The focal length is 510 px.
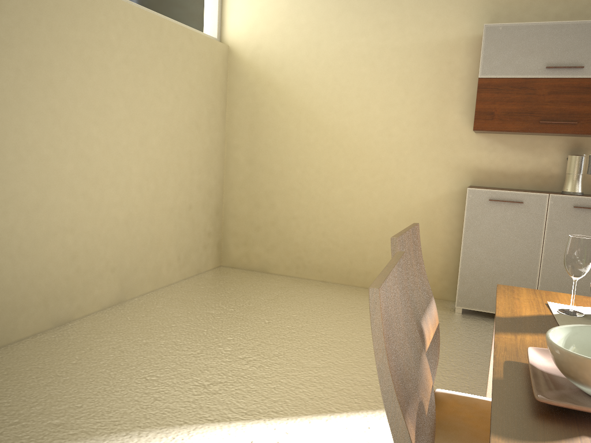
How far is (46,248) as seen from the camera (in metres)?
3.20

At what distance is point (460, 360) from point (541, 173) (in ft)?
5.94

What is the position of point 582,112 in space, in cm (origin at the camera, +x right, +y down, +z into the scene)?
(204, -77, 364)

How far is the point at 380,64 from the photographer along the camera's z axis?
447 centimetres

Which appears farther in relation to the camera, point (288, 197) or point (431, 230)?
point (288, 197)

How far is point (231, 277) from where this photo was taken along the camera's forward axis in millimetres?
4863

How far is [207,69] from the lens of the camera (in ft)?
15.4

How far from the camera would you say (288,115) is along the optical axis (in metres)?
4.84

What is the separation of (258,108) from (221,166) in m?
0.68

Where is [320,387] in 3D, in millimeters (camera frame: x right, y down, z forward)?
(132, 877, 2696)

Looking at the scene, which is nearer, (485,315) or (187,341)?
(187,341)

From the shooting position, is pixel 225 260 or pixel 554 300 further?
pixel 225 260

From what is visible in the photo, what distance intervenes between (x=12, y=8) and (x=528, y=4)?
361 centimetres

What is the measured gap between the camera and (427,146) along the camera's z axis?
440 centimetres

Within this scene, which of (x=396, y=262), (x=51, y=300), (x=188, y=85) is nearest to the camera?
(x=396, y=262)

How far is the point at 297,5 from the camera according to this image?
15.4 ft

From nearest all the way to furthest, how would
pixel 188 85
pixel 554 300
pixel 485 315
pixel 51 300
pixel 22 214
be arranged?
pixel 554 300, pixel 22 214, pixel 51 300, pixel 485 315, pixel 188 85

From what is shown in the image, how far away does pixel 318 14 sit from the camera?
463cm

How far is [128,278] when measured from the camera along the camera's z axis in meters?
3.96

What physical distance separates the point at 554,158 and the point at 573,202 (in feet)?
1.59

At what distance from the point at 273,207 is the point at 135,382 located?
103 inches

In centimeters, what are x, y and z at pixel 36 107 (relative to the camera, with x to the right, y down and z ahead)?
(-153, -68, 303)

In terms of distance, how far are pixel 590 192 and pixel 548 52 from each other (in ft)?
3.75
